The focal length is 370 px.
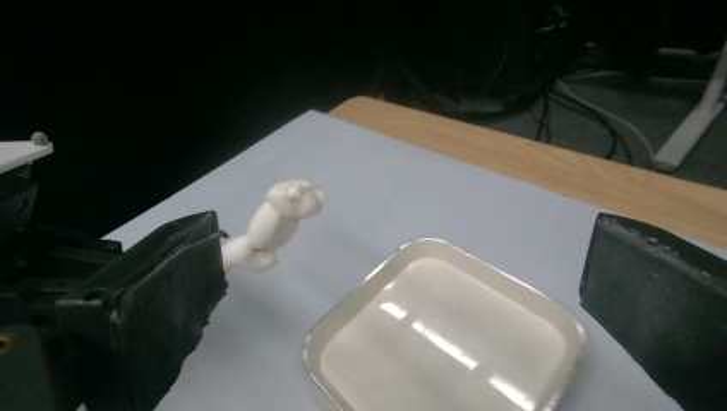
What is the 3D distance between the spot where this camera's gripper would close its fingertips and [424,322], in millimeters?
192

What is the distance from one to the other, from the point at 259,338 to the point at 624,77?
1.906m

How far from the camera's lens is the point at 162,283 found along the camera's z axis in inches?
2.53

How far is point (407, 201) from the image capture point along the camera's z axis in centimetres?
39.0

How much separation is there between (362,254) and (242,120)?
713 mm

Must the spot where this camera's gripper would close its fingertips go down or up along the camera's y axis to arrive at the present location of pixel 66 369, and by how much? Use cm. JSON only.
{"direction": "down", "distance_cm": 1.8}

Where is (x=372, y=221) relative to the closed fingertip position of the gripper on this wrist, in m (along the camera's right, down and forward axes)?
(0.001, 0.010, 0.266)

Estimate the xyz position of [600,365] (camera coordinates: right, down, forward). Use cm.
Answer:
(15.1, 10.2, 23.5)

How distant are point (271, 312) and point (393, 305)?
0.348ft

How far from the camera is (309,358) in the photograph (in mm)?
265

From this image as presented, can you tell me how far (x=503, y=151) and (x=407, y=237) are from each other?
0.610 ft

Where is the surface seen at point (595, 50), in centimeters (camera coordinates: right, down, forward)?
(108.3, -72.0, 171.9)

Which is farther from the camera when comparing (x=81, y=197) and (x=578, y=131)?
(x=578, y=131)

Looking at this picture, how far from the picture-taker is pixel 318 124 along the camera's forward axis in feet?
1.845

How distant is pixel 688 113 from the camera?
1.356 meters

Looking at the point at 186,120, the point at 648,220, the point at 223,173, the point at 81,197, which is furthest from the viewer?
the point at 186,120

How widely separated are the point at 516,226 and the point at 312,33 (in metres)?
0.930

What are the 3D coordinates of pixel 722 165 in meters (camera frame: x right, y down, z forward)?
(1.130, -0.125, 1.164)

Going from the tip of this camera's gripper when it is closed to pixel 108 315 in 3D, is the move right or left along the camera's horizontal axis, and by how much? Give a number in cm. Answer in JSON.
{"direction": "left", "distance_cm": 4.6}

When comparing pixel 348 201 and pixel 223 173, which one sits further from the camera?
pixel 223 173

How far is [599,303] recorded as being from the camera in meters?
0.085

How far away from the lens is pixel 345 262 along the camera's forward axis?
1.132 feet

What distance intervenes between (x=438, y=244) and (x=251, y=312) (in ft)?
0.567

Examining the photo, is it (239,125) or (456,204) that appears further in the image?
(239,125)

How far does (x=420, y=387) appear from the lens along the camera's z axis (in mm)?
247

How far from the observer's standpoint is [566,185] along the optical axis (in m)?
0.383

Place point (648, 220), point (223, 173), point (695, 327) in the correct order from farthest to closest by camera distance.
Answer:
point (223, 173)
point (648, 220)
point (695, 327)
